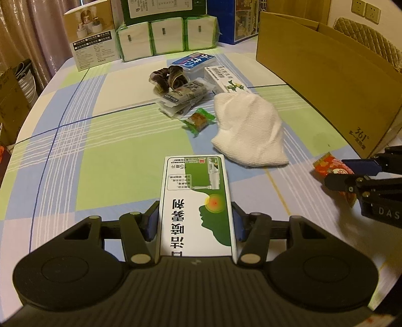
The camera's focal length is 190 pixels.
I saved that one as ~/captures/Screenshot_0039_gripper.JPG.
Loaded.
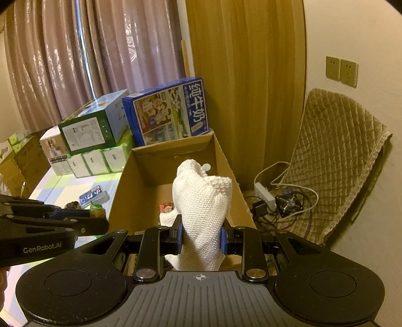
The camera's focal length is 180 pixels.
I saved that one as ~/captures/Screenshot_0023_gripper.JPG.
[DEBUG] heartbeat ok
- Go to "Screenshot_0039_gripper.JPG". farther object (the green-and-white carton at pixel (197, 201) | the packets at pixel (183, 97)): packets
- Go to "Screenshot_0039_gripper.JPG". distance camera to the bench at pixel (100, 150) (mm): 232
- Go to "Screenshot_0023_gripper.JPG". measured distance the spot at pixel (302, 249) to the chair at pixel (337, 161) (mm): 637
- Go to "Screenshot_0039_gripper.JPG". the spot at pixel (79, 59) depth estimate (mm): 390
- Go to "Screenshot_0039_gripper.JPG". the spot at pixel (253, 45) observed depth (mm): 481
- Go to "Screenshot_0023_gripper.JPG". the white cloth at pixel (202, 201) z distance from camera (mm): 121
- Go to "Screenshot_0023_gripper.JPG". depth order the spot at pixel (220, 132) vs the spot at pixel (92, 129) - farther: spot at pixel (220, 132)
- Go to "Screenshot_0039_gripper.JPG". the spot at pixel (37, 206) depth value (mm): 174
